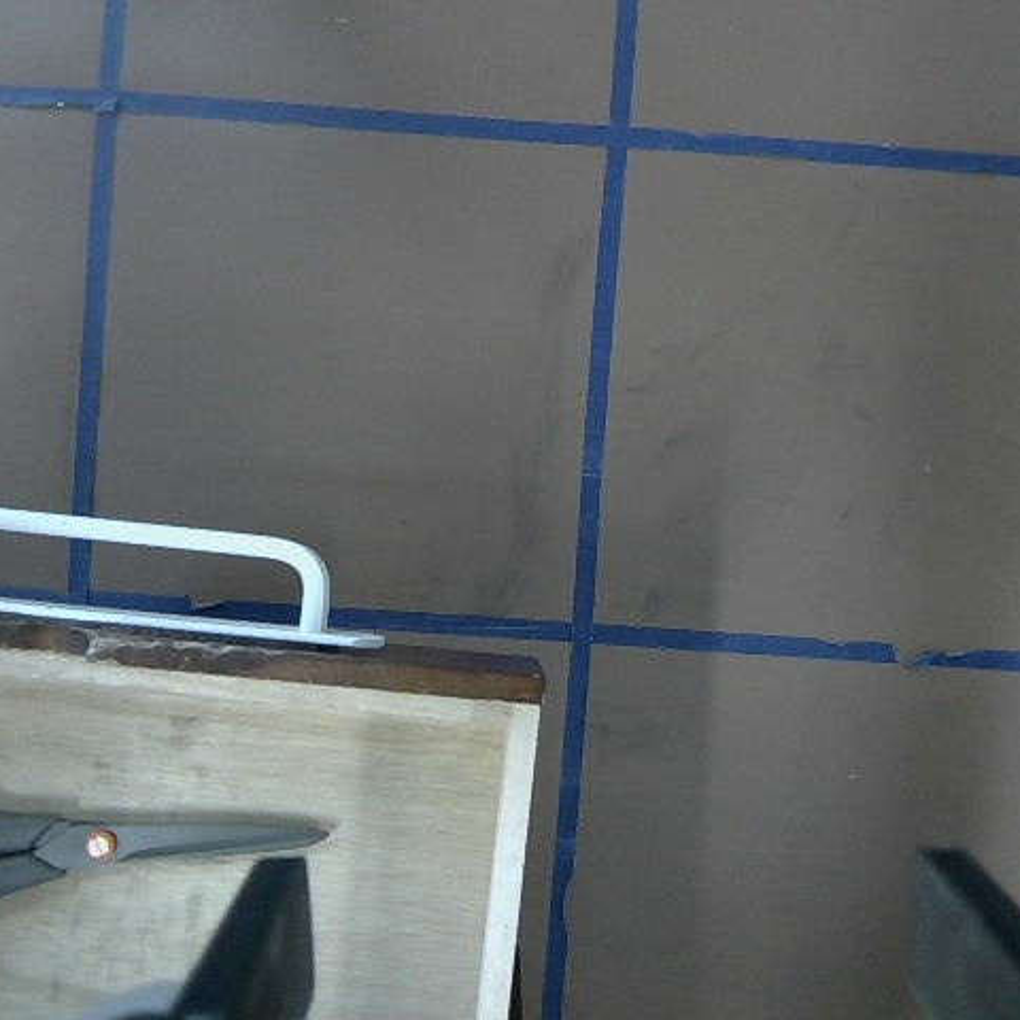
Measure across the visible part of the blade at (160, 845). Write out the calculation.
Actual span ~ 9.5 cm
Edges: (39, 845), (304, 845)
Apparent span = 304 - 39 = 265 px
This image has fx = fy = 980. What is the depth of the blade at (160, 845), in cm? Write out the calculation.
Distance = focal length * actual span / apparent span = 980 * 9.5 / 265 = 35.1 cm
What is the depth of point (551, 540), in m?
0.479
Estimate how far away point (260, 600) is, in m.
0.479
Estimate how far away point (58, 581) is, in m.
0.477
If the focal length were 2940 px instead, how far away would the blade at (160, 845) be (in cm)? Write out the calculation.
Distance = focal length * actual span / apparent span = 2940 * 9.5 / 265 = 105.4 cm
